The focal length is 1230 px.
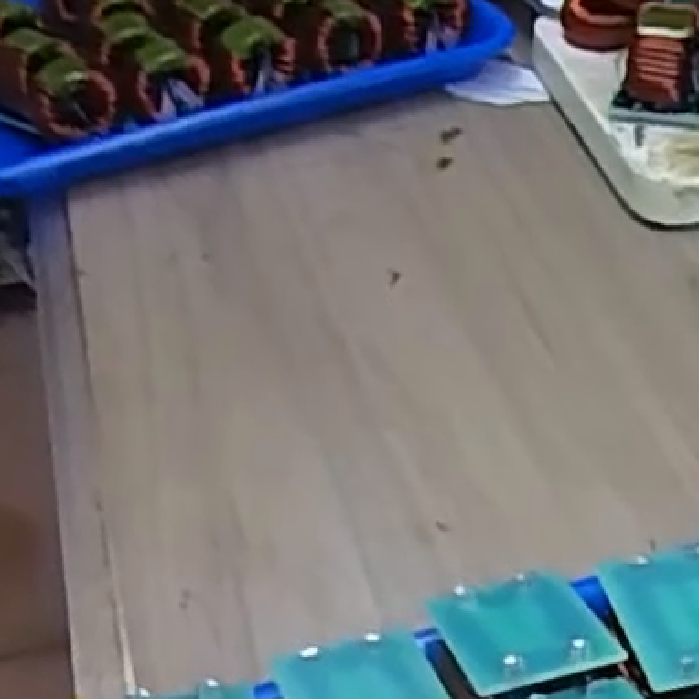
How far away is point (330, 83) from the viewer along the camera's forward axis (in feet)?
2.29

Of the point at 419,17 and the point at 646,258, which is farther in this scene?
the point at 419,17

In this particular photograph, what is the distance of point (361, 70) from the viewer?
70.7 centimetres

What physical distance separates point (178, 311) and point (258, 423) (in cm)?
9.1

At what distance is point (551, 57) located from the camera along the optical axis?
71.8 cm

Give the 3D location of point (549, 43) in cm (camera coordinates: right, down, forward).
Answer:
(11.8, -18.1, 73.2)

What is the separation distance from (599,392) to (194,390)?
17.2 cm

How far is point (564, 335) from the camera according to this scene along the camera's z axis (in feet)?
1.81

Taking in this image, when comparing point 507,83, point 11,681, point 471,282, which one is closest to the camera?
point 471,282

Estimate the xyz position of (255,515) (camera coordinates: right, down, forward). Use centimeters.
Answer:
(-3.6, 6.3, 46.8)

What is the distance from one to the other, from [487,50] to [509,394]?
280 millimetres

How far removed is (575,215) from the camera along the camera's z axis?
0.63 metres

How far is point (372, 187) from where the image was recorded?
65.8 centimetres

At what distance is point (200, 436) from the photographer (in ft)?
1.66

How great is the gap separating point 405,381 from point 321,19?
257 millimetres

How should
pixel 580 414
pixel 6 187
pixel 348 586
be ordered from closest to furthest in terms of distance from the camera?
pixel 348 586, pixel 580 414, pixel 6 187

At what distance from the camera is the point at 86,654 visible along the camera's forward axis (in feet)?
1.38

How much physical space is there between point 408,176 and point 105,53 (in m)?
0.18

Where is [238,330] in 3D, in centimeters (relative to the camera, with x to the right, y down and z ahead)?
(-5.0, -0.9, 56.0)

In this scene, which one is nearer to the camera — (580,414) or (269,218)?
(580,414)

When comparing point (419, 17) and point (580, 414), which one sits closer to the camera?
point (580, 414)

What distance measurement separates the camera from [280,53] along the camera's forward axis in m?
0.70

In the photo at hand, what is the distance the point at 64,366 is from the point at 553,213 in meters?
0.26
